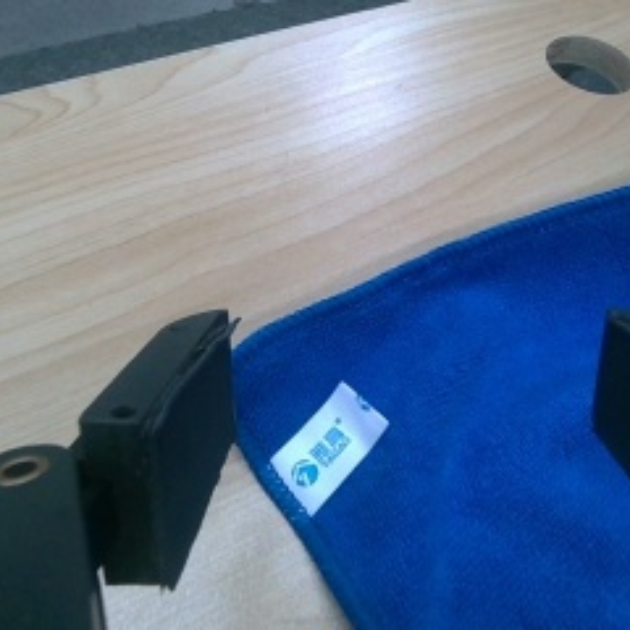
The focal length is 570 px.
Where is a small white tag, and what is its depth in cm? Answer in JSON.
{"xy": [318, 458], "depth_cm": 17.3}
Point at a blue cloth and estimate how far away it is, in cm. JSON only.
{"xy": [486, 528], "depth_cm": 16.7}
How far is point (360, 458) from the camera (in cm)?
17.4
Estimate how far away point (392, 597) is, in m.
0.16
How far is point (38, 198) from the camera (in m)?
0.21
